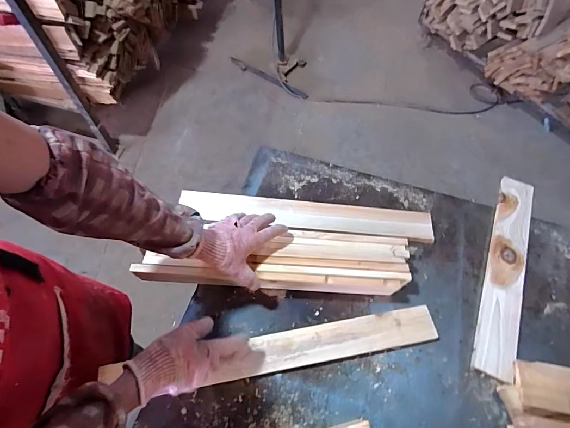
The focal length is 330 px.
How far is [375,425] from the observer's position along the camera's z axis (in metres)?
0.549

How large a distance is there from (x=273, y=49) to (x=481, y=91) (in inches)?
47.74

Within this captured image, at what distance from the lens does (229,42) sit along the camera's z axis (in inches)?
74.26

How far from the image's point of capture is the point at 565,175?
1.563m

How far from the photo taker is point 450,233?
72.5 centimetres

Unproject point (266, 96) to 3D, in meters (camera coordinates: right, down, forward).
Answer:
(-0.098, -0.633, 1.771)

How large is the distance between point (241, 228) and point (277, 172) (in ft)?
0.805

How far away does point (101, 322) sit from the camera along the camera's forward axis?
0.638m

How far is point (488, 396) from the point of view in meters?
0.571

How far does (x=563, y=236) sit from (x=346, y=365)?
0.569 m

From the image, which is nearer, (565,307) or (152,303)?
(565,307)

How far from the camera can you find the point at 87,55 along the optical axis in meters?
1.164

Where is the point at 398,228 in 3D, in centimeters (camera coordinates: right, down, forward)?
(24.6, 3.2, 71.2)

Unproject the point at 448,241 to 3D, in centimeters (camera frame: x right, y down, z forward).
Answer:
(35.7, 6.0, 71.6)

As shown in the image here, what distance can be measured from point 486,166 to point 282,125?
104.3cm

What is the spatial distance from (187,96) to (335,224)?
1.406 meters

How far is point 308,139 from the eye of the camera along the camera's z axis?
1717 millimetres

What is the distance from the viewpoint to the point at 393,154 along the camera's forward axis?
5.481ft

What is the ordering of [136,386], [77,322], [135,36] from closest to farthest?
[136,386] → [77,322] → [135,36]

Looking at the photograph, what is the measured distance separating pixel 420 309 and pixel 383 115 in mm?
1359

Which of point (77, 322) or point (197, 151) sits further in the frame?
point (197, 151)

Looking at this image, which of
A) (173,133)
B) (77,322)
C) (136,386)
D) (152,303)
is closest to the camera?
(136,386)

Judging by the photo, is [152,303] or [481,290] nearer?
[481,290]
